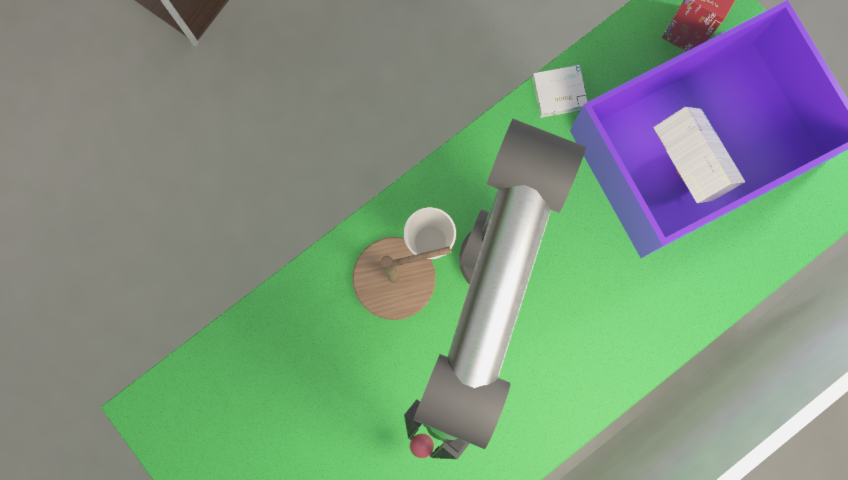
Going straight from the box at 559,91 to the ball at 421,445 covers 66 cm.
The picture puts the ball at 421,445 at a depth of 155 cm.
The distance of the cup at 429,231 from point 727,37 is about 58 cm.
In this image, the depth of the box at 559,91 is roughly 172 cm.
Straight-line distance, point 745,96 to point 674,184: 21 cm.
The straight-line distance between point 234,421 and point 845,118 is 114 cm.
